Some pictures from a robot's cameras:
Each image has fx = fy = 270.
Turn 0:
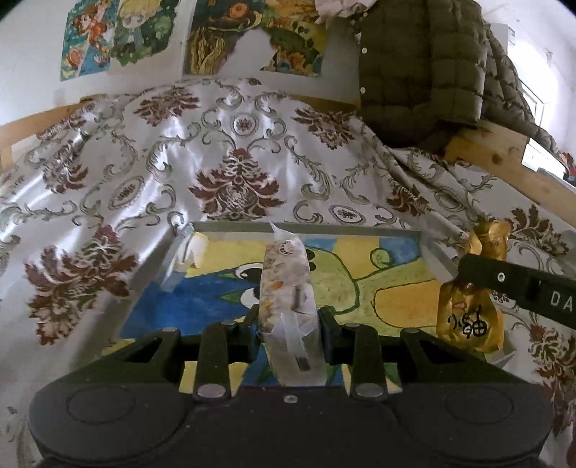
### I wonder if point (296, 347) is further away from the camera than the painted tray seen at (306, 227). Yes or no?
No

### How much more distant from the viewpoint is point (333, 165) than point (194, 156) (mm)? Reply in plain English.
The front-to-back separation from point (194, 156) back to point (333, 165) is 85 millimeters.

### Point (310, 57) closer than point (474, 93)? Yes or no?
No

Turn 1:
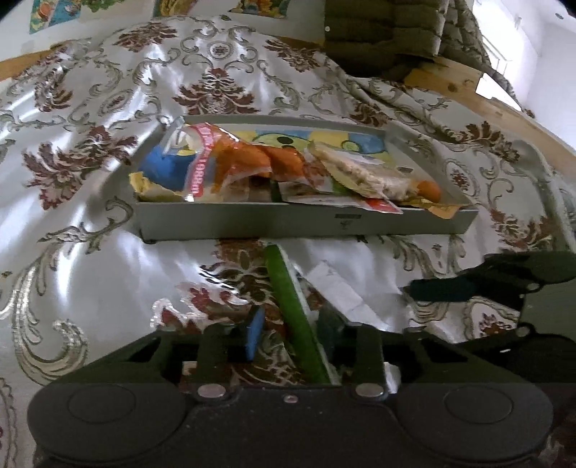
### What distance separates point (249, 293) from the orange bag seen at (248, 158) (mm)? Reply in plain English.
The 3D distance between point (249, 293) and the orange bag seen at (248, 158) comes to 100 millimeters.

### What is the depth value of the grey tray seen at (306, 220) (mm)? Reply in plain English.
From the viewpoint of this photo, the grey tray seen at (306, 220) is 215 millimeters away.

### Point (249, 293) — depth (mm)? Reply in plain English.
From the viewpoint of this photo, point (249, 293) is 189 millimeters away.

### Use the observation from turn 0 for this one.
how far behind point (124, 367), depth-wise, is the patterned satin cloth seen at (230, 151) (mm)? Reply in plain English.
How much farther the patterned satin cloth seen at (230, 151) is than point (124, 367) from the camera: 434 millimeters.

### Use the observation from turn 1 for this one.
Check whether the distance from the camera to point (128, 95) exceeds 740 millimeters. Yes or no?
No

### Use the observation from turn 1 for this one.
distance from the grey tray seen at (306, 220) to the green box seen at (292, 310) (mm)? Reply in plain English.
The direct distance between the grey tray seen at (306, 220) and the green box seen at (292, 310) works out to 77 millimeters.

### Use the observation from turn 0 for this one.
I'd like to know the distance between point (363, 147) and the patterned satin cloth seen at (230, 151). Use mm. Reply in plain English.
The distance separating point (363, 147) and the patterned satin cloth seen at (230, 151) is roughly 340 millimeters.

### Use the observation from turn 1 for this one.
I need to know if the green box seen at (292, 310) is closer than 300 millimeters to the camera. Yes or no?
Yes

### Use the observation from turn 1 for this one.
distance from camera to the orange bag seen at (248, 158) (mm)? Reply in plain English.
By my estimate, the orange bag seen at (248, 158) is 196 millimeters from the camera.

